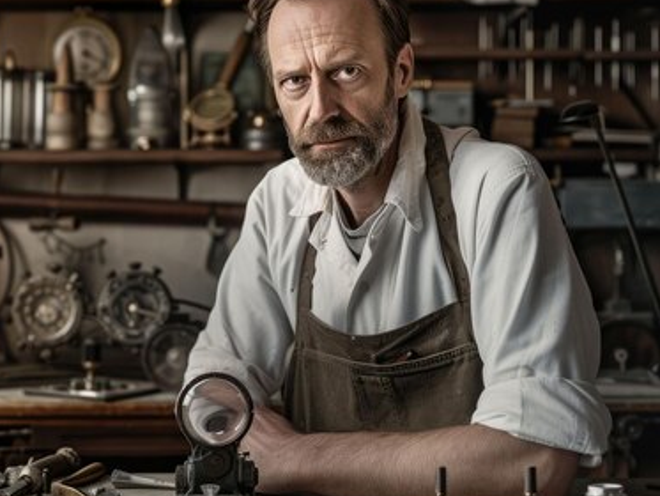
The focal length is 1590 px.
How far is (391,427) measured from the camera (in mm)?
3610

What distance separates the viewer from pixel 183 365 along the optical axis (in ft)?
18.3

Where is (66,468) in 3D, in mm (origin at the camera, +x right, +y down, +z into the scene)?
(-544, 455, 3265)

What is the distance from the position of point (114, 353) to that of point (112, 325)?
0.27m

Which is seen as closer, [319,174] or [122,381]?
[319,174]

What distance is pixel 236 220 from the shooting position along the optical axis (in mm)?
6219

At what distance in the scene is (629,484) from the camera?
332 cm

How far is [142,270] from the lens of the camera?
19.9 ft

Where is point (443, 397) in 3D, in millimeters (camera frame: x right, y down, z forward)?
(248, 328, 3515)

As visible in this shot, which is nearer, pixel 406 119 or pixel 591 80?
pixel 406 119

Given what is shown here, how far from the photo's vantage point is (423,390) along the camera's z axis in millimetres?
3562

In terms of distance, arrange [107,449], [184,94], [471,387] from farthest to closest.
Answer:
1. [184,94]
2. [107,449]
3. [471,387]

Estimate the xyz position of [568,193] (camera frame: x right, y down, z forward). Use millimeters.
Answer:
(887, -201, 5962)

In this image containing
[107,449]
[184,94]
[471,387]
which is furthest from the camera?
[184,94]

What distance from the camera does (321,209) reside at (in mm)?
3632

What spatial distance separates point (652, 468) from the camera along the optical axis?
590 cm

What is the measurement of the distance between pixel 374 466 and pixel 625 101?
3605 mm

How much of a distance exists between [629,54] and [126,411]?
2324mm

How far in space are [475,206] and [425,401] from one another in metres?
0.49

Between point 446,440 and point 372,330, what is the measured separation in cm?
61

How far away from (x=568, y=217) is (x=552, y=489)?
120 inches

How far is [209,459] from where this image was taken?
2.94 meters
